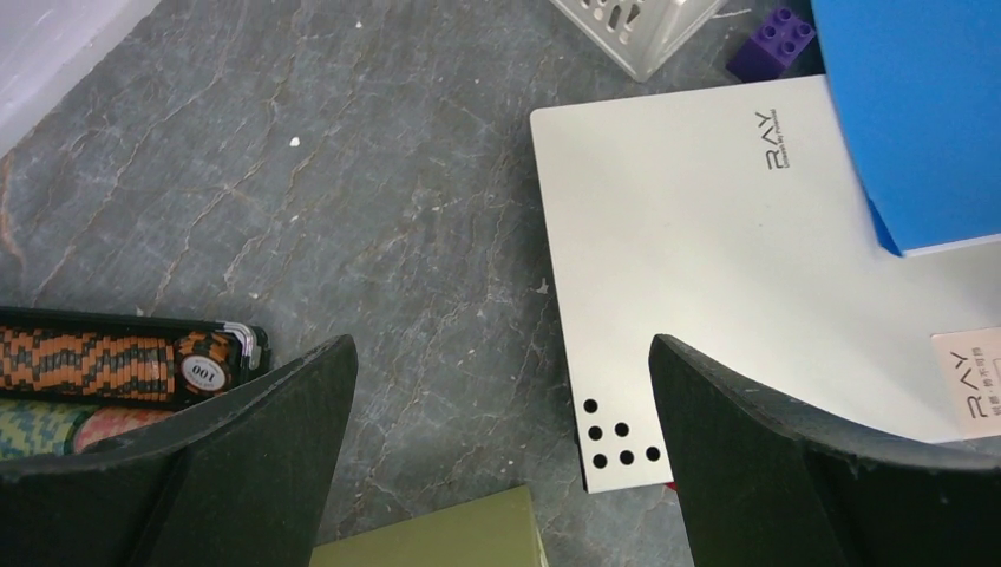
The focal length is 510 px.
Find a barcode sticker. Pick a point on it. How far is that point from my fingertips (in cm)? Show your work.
Where the fingertips would meet: at (501, 349), depth ≈ 14.9 cm
Barcode sticker: at (968, 351), depth ≈ 29.2 cm
Forward = object depth - fingertip depth = 29.2 - 14.9 = 14.3 cm
Right of the fingertips ≈ 26.8 cm
Down from the fingertips ≈ 2.0 cm
Straight-line distance = √(forward² + right² + down²) = √(14.3² + 26.8² + 2.0²) = 30.4 cm
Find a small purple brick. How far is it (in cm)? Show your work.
Pixel: (783, 36)
Edge pixels: (754, 35), (789, 65)
Size in pixels = √((789 - 754)² + (65 - 35)²) = 46 px
Physical size ≈ 3.0 cm
Distance from the camera = focal length × physical size / size in pixels = 510 × 3.0 / 46 = 33.3 cm
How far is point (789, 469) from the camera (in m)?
0.077
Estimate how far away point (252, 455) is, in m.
0.088
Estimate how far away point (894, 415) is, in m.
0.286
